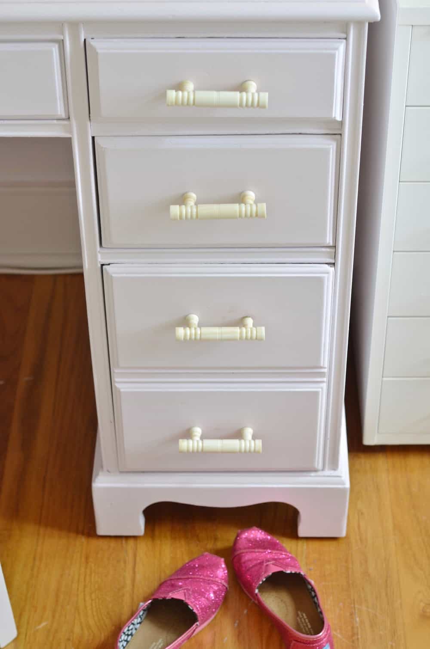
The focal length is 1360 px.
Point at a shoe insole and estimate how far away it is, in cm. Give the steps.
Pixel: (292, 602)
Edges: (269, 577), (319, 632)
Size in the image = sqrt((319 - 269)^2 + (632 - 577)^2) = 74 px
Real size ≈ 11.0 cm
Depth = focal length * real size / size in the image = 1360 * 11.0 / 74 = 202.2 cm
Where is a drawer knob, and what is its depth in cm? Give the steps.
Pixel: (217, 97)
Edges: (165, 96), (268, 99)
Size in the image = sqrt((268 - 165)^2 + (99 - 96)^2) = 103 px
Real size ≈ 12.6 cm
Depth = focal length * real size / size in the image = 1360 * 12.6 / 103 = 166.4 cm
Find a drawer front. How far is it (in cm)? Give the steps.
Pixel: (213, 69)
Edges: (89, 83), (342, 81)
Size in the image = sqrt((342 - 89)^2 + (83 - 81)^2) = 253 px
Real size ≈ 31.4 cm
Depth = focal length * real size / size in the image = 1360 * 31.4 / 253 = 168.8 cm
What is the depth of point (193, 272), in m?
1.83
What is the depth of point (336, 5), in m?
1.64
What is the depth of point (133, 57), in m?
1.67
